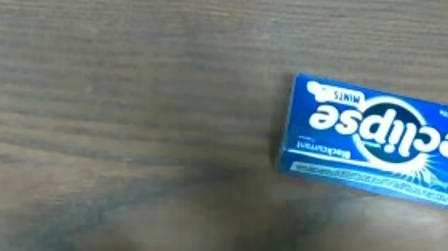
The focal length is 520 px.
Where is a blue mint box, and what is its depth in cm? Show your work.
Pixel: (386, 144)
Endpoints: (374, 190), (394, 95)
Size in the image = sqrt((394 - 374)**2 + (190 - 95)**2) = 97 px
Actual size ~ 3.9 cm
Distance from the camera = focal length * actual size / size in the image = 520 * 3.9 / 97 = 20.9 cm
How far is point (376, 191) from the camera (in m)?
0.209
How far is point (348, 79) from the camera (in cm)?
23.5
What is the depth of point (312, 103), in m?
0.203
